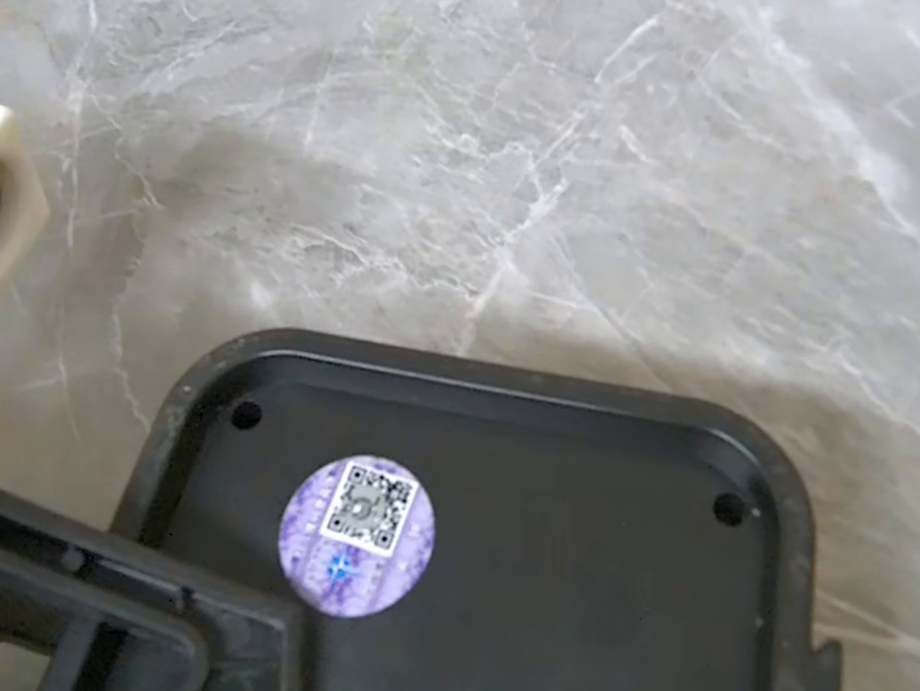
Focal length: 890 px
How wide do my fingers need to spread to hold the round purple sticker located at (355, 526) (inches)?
1.0 in
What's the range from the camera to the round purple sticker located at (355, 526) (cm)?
14.0 cm
